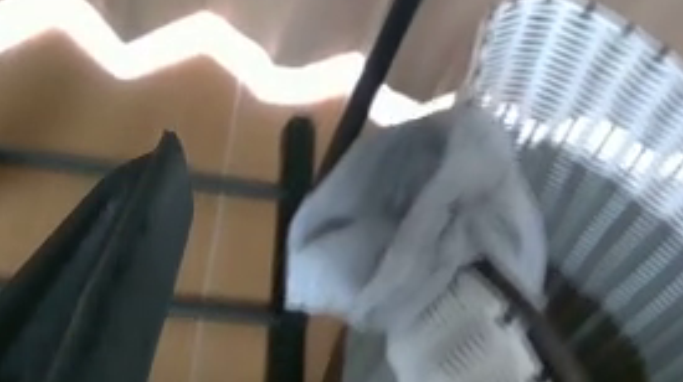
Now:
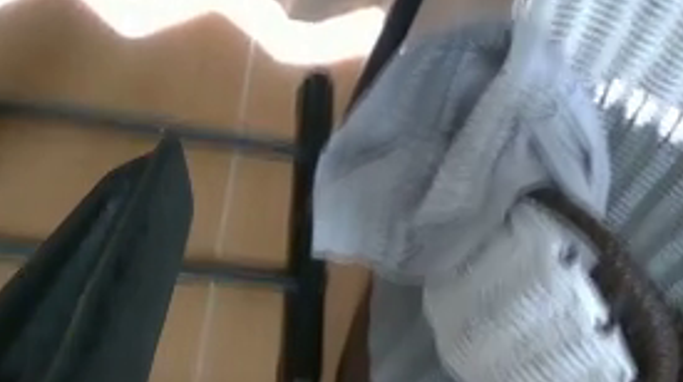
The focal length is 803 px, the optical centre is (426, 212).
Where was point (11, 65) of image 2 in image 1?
[12, 115]
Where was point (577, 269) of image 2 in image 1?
[513, 329]
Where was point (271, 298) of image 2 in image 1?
[256, 333]
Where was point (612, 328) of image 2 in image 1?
[544, 381]
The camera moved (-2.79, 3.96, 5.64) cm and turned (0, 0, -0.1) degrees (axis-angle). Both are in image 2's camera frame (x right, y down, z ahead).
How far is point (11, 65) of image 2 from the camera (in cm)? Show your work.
Match in image 1: (12, 115)
Lens distortion: small
Without the rotation = (12, 115) rotated by (0, 0, 0.1) degrees = (12, 114)
Disparity in y = 114 − 65 = 49 px
Pixels from centre = 114 − 212 = -98 px
Depth = (focal length × move down − pixels from centre × move ahead) / disparity = (803 × 3.96 − (-98) × 5.64) / 49 = (3179.88 − (-552.72)) / 49 = 3732.6 / 49 = 76.2 cm
